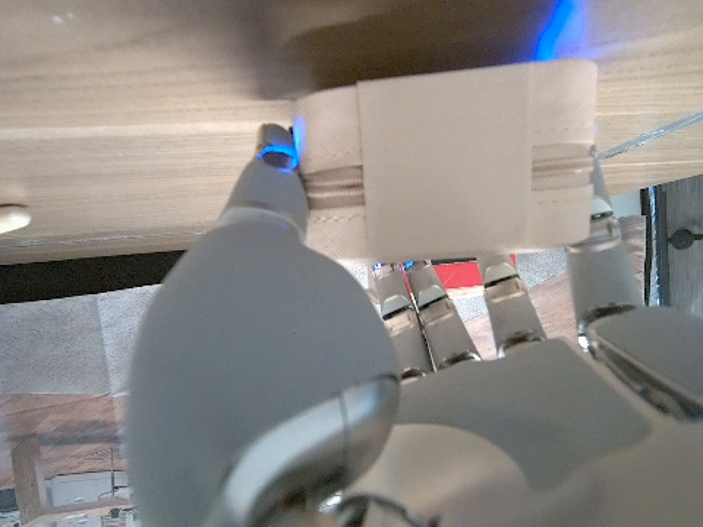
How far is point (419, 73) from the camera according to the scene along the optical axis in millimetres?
123

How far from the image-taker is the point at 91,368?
27.43 inches

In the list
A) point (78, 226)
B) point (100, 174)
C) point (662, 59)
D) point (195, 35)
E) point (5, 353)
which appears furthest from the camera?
point (5, 353)

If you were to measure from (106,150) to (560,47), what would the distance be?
209 mm

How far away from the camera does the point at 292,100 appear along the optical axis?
139 mm

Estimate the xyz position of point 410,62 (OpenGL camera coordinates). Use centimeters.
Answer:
(2.2, 6.5, -11.7)

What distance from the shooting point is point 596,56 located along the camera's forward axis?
0.117m

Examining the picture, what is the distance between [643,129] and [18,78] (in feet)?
0.994

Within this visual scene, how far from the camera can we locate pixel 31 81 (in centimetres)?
11.9

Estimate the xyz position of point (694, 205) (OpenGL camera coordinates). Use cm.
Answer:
(153.8, 23.8, -133.6)

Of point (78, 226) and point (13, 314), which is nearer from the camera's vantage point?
point (78, 226)

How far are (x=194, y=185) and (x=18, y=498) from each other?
2.796ft

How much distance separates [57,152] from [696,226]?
6.722 feet

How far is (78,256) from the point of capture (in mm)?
697

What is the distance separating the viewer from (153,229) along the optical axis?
0.445m

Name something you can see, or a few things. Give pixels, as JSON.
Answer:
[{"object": "box", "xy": [450, 152]}]

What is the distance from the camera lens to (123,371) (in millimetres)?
698

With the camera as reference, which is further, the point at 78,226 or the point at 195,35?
the point at 78,226
